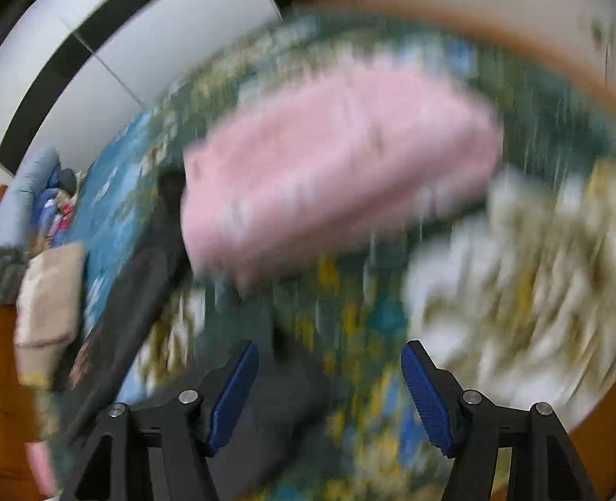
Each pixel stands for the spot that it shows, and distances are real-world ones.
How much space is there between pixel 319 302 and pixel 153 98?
1.76 meters

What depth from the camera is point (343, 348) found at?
208mm

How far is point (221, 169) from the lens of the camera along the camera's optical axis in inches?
9.89

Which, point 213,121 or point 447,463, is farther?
point 213,121

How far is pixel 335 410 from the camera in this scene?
0.19 metres

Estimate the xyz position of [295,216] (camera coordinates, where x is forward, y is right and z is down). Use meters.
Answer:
(0.211, -0.010, -0.027)

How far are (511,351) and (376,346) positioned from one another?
113 millimetres

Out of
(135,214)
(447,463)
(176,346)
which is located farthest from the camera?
(135,214)

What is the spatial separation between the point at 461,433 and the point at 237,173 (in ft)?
0.82

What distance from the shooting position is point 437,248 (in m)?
0.21

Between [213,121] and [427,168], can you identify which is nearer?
[427,168]

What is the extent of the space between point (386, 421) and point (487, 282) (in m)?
0.14

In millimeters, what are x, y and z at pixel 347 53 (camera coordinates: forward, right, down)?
(471, 78, -443)

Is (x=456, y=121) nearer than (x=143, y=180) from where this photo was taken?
Yes

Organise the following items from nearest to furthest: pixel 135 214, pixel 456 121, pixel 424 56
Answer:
pixel 456 121, pixel 424 56, pixel 135 214

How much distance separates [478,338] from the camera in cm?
16.7

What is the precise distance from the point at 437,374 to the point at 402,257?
15.3 cm

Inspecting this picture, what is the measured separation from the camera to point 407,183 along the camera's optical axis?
0.660 feet

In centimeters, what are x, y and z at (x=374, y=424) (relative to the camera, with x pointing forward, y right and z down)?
(17.0, 5.0, 13.4)

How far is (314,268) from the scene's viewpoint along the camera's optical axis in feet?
0.83

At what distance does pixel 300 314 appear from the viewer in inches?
9.33

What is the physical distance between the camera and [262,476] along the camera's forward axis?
0.17 metres

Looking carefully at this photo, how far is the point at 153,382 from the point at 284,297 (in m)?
0.22
